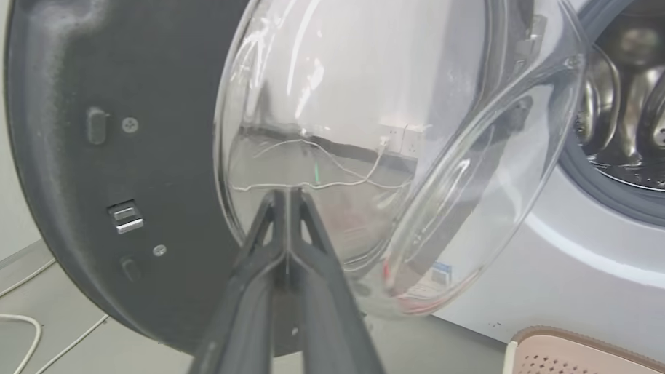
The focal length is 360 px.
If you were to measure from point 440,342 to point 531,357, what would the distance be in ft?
0.542

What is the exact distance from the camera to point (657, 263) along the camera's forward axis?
0.507 metres

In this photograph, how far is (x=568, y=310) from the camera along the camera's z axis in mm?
576

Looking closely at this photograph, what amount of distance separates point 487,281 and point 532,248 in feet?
0.317

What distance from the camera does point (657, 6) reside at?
0.652 meters

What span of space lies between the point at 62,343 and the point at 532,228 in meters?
0.843

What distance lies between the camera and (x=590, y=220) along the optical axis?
20.51 inches

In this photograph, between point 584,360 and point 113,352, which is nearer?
point 584,360

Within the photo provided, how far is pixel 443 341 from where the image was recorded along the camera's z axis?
0.686 m

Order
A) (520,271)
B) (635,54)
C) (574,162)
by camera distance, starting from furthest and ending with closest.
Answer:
(635,54)
(520,271)
(574,162)

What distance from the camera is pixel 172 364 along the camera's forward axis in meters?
0.619

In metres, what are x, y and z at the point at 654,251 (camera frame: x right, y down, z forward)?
(0.425, 0.085, 0.504)

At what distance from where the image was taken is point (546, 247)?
1.794 ft

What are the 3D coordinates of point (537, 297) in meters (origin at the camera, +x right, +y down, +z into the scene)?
(0.316, 0.171, 0.590)

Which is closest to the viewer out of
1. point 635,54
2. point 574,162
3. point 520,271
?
point 574,162

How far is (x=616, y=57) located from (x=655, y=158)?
22.5 cm

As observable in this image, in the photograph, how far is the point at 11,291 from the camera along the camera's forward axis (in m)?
0.737

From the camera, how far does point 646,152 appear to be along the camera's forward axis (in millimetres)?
787

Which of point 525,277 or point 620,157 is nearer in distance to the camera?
point 525,277

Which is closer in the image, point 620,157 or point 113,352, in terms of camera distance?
point 113,352

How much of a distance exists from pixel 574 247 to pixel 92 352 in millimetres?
825

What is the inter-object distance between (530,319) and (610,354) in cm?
11.2

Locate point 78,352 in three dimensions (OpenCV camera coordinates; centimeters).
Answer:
(-47.1, 31.0, 61.9)
